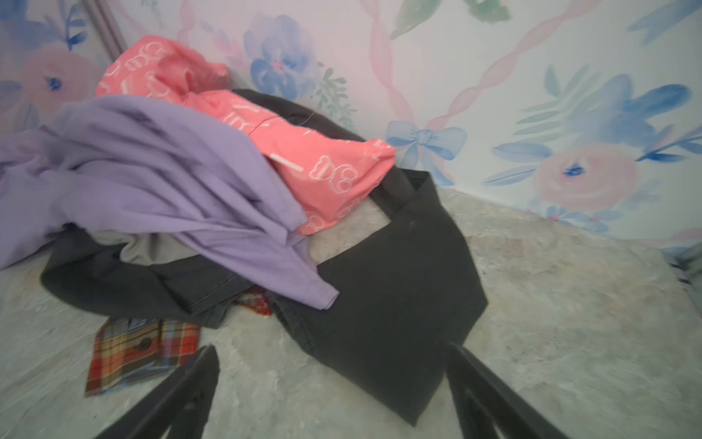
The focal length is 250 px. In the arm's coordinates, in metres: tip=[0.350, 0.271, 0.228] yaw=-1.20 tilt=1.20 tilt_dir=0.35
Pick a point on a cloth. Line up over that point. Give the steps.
Cloth: at (330, 171)
Where the gripper would land: (318, 419)
Gap right in the image ≈ 0.005 m
Gap up in the image ≈ 0.228 m
Image right, in the arm's axes = (cos(yaw), sin(yaw)) = (cos(-1.20), sin(-1.20)) = (0.362, -0.932)
Image up, in the arm's axes = (-sin(yaw), cos(yaw)) = (0.932, 0.362)
Move = gap right × image right + gap up × image up = 0.005 × (0.362, -0.932) + 0.228 × (0.932, 0.362) = (0.214, 0.078) m
Target = tip + move = (0.350, 0.271) + (0.214, 0.078) = (0.564, 0.349) m
Length of the move = √(0.214² + 0.078²) = 0.228 m
Lined up already (within 0.02 m)? 0.228 ≥ 0.02, so no
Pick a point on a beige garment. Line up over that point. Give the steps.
Beige garment: at (150, 249)
Where the gripper would land: (318, 419)
Gap right in the image ≈ -0.212 m
Gap up in the image ≈ 0.152 m
Image right, in the arm's axes = (cos(yaw), sin(yaw)) = (cos(-1.20), sin(-1.20)) = (0.362, -0.932)
Image up, in the arm's axes = (-sin(yaw), cos(yaw)) = (0.932, 0.362)
Move = gap right × image right + gap up × image up = -0.212 × (0.362, -0.932) + 0.152 × (0.932, 0.362) = (0.065, 0.253) m
Target = tip + move = (0.350, 0.271) + (0.065, 0.253) = (0.415, 0.524) m
Length of the move = √(0.065² + 0.253²) = 0.261 m
Lined up already (within 0.02 m)? 0.261 ≥ 0.02, so no
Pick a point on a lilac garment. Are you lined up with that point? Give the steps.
Lilac garment: at (132, 163)
Where the gripper would land: (318, 419)
Gap right in the image ≈ -0.210 m
Gap up in the image ≈ 0.196 m
Image right, in the arm's axes = (cos(yaw), sin(yaw)) = (cos(-1.20), sin(-1.20)) = (0.362, -0.932)
Image up, in the arm's axes = (-sin(yaw), cos(yaw)) = (0.932, 0.362)
Move = gap right × image right + gap up × image up = -0.210 × (0.362, -0.932) + 0.196 × (0.932, 0.362) = (0.107, 0.267) m
Target = tip + move = (0.350, 0.271) + (0.107, 0.267) = (0.457, 0.538) m
Length of the move = √(0.107² + 0.267²) = 0.288 m
Lined up (within 0.02 m)? 0.288 ≥ 0.02, so no
